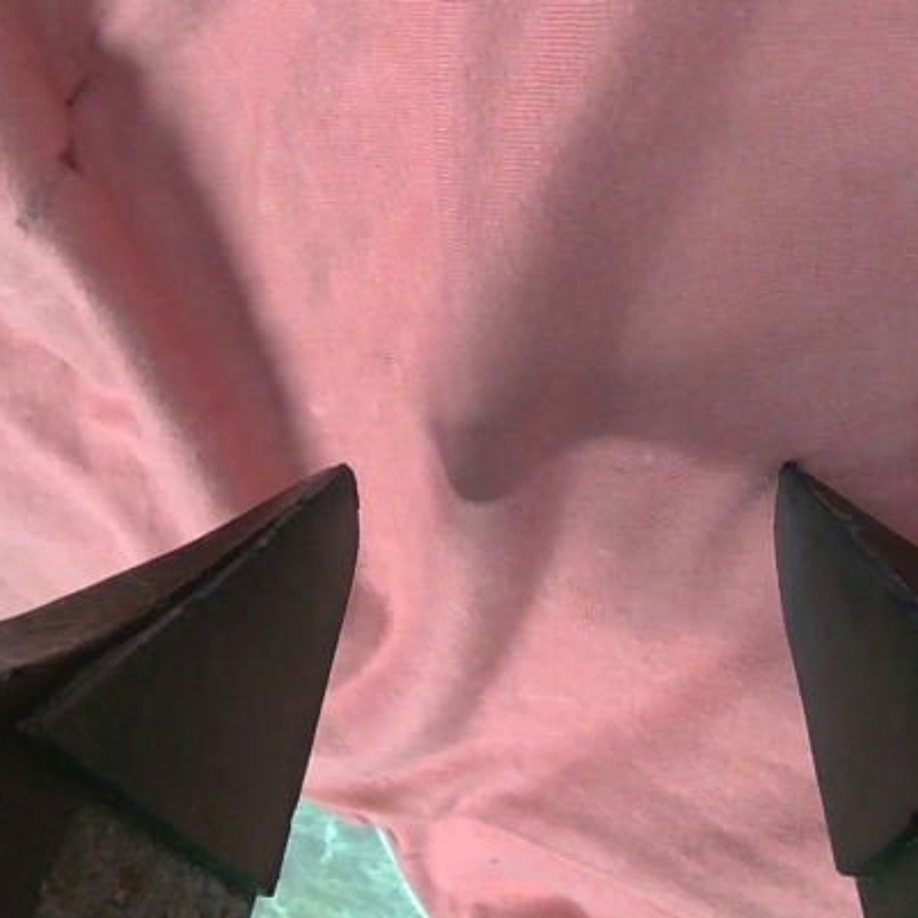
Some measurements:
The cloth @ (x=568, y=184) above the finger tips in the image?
yes

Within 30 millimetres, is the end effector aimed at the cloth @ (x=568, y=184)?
no

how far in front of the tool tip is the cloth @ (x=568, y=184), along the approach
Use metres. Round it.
0.03 metres

